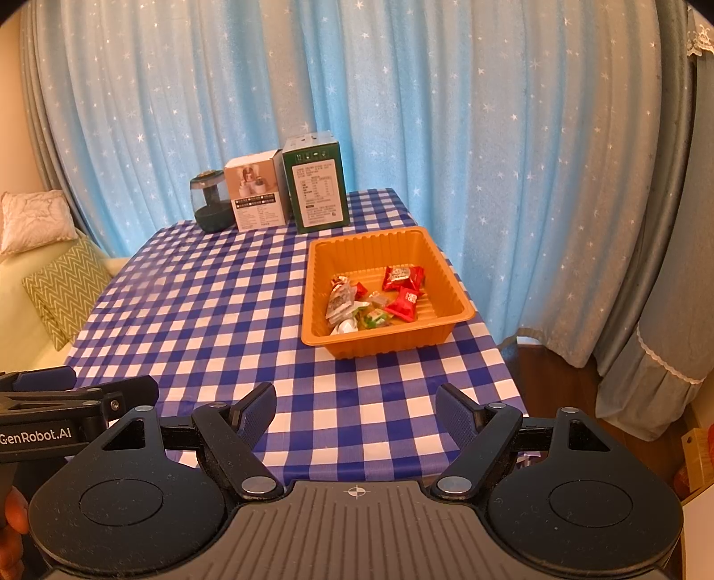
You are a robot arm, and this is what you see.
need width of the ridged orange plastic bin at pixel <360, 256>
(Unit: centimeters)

21.2

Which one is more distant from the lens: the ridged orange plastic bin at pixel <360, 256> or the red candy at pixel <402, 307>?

ridged orange plastic bin

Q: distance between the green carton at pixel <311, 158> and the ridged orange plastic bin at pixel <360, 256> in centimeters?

25.5

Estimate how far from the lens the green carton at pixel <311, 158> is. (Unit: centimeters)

65.8

